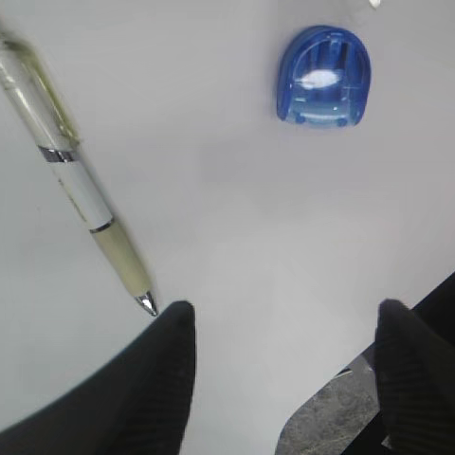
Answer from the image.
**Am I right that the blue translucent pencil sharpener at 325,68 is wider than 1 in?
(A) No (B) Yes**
B

